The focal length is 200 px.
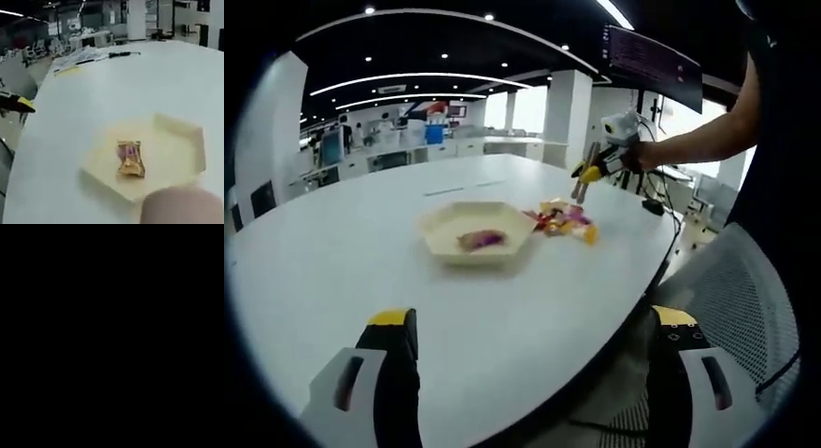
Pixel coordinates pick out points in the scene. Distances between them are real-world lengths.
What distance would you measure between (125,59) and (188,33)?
5.61 m

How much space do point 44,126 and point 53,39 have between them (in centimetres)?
722.3

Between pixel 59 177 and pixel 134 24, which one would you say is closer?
pixel 59 177

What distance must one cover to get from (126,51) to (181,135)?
124.2cm

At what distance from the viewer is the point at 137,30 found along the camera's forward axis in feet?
21.43

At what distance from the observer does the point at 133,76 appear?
82.1 cm

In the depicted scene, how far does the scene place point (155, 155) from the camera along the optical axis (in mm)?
338

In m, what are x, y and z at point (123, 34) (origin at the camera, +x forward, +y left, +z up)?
(6.557, -0.221, 2.616)

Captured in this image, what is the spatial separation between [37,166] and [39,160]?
18mm

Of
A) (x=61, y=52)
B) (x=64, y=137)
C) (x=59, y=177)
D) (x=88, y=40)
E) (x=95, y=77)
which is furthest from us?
(x=61, y=52)

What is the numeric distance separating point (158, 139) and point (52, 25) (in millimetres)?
7604

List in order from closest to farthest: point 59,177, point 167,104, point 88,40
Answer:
point 59,177, point 167,104, point 88,40

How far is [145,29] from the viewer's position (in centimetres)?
652.8

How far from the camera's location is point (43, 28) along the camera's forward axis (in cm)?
678.2

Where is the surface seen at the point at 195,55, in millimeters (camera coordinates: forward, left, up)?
(1141, -486, 364)

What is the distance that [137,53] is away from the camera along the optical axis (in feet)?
4.42

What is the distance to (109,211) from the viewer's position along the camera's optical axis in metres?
0.26

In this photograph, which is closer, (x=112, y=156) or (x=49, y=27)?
(x=112, y=156)

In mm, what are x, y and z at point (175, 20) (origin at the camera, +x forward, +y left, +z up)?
(6014, -1830, 3112)

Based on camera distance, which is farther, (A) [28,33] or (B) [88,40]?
(A) [28,33]

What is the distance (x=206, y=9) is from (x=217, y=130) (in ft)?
12.29

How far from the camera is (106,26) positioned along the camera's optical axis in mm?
6680

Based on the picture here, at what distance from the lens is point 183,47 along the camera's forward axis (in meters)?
1.49
